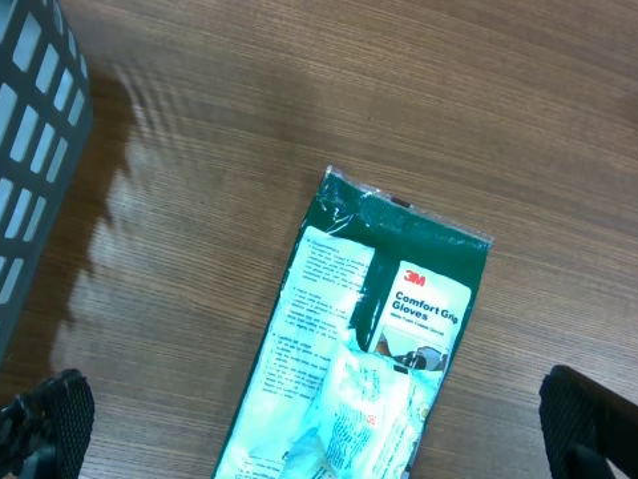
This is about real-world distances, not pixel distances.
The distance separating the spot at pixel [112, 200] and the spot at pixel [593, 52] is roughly 15.9 inches.
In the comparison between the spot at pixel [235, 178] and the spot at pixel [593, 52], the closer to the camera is the spot at pixel [235, 178].
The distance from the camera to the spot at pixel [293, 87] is 12.8 inches.
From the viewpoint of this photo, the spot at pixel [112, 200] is 11.7 inches away.
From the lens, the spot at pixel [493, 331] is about 12.7 inches away.
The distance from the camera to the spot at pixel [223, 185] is 12.2 inches.
